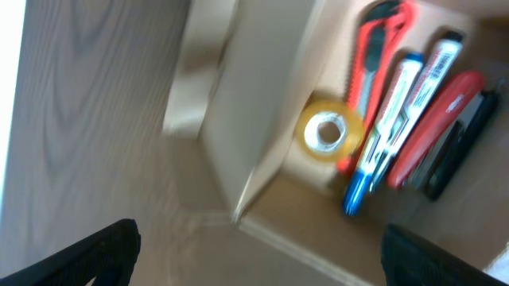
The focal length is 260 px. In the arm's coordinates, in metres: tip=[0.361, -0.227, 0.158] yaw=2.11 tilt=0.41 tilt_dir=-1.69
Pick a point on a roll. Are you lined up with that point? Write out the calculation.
Roll: pixel (329, 130)
Where the gripper would land: (309, 149)
Offset right in the image ≈ 0.016 m
Offset up in the image ≈ 0.017 m
Image right, in the arm's axes = (cos(yaw), sin(yaw)) = (cos(2.11), sin(2.11)) = (-0.513, 0.858)
Image up, in the arm's axes = (-sin(yaw), cos(yaw)) = (-0.858, -0.513)
Move = offset right × image right + offset up × image up = 0.016 × (-0.513, 0.858) + 0.017 × (-0.858, -0.513) = (-0.023, 0.005) m
Goal = tip + move = (0.361, -0.227) + (-0.023, 0.005) = (0.338, -0.222) m
Distance to move = √((-0.023)² + 0.005²) = 0.024 m
Lined up (within 0.02 m)? 0.024 ≥ 0.02, so no
